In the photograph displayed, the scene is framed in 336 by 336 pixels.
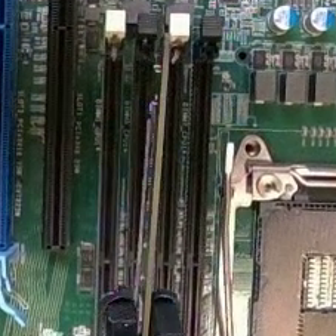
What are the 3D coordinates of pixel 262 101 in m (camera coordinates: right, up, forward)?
(0.032, 0.023, 0.205)

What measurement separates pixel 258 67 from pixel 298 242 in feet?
0.206

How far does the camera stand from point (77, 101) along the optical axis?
201 millimetres

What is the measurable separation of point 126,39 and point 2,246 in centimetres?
8.2

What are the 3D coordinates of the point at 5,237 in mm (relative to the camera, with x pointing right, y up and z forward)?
(-55, -23, 192)

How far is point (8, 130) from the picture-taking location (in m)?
0.190

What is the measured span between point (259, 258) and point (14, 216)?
0.088 m

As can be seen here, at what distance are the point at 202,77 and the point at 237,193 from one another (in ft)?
0.138

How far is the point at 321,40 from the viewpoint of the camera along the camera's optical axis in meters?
0.210

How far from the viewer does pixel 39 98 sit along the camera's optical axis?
7.85 inches

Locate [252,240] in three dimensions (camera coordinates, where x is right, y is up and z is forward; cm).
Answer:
(2.9, -2.5, 21.1)

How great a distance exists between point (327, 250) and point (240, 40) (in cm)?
8.0

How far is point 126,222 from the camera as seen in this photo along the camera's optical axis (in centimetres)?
20.3

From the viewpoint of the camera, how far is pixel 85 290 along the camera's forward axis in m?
0.207

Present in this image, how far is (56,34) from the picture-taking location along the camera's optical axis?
0.188 metres

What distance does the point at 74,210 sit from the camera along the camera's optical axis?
0.204 m

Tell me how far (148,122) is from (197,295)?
0.063 meters

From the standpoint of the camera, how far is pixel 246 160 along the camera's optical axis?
0.684ft
